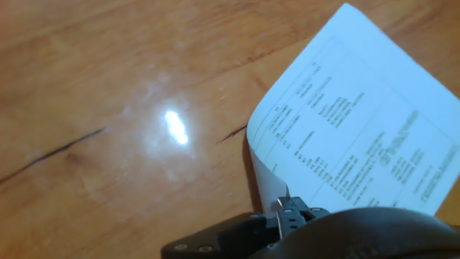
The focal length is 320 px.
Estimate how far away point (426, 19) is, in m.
0.367
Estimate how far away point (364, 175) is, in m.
0.326
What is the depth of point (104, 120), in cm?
29.6
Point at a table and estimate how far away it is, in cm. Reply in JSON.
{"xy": [108, 85], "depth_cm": 30.2}
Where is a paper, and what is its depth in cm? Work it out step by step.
Pixel: (353, 137)
Endpoints: (281, 75), (435, 210)
Apparent span = √((435 − 281)² + (210 − 75)²) = 205 px
Actual span ≈ 21.0 cm
Distance = focal length × actual span / apparent span = 320 × 21.0 / 205 = 32.8 cm
